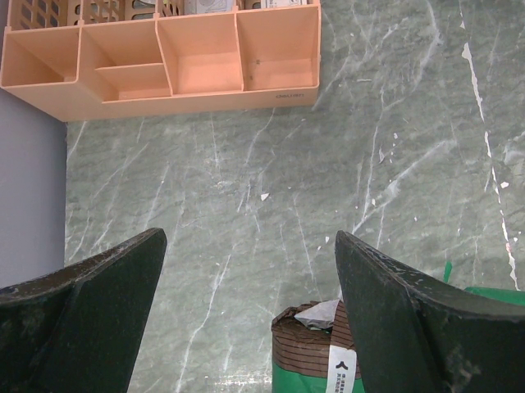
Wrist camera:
Ignoring left-right and up-down, how far ahead of the fingers along the gripper's pointing direction is the orange organizer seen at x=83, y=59? Round it.

9 in

Is the orange organizer left or right of the robot hand?

Left

